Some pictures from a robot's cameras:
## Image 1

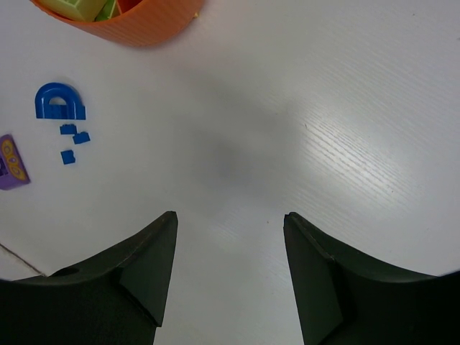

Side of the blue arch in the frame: left.
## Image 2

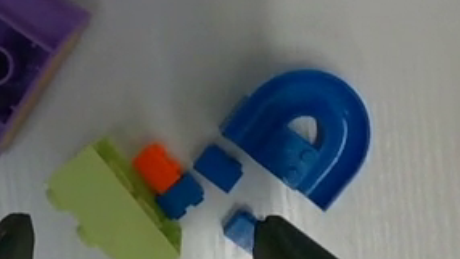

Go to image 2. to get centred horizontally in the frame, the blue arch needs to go left.
